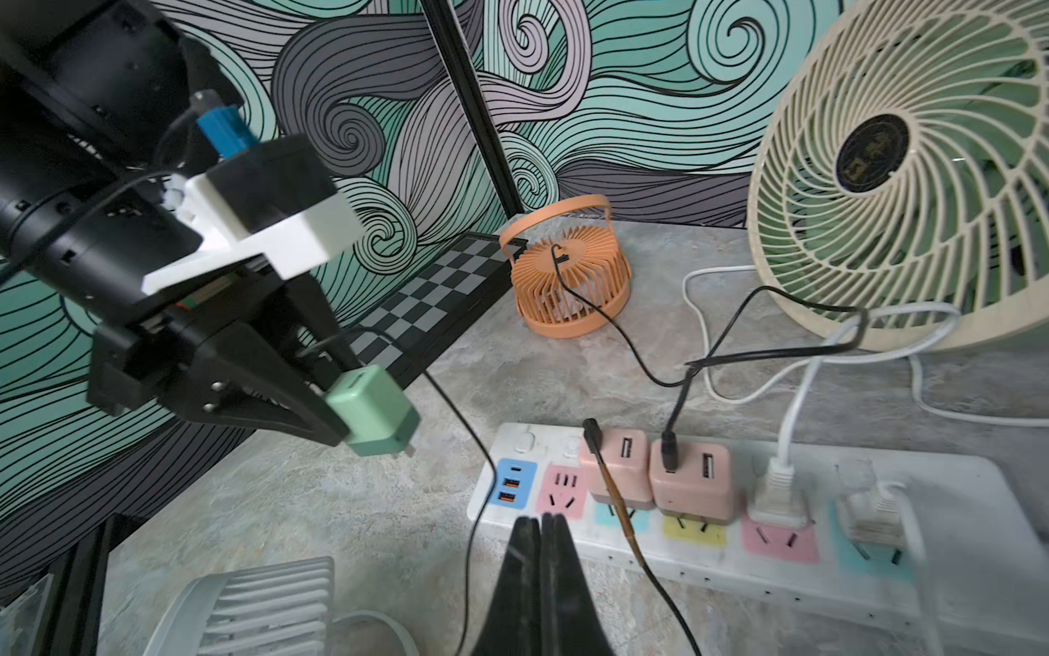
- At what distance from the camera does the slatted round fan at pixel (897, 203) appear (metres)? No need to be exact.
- ~0.22 m
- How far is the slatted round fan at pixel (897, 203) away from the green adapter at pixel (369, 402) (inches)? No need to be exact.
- ~13 in
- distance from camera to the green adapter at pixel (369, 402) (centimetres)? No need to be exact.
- ~20 cm
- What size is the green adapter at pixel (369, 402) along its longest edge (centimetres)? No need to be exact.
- ~5 cm
